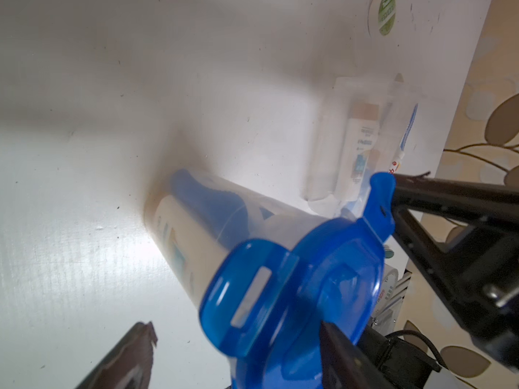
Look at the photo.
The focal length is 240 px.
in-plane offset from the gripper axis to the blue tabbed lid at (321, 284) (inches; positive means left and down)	[-1.3, -0.8]
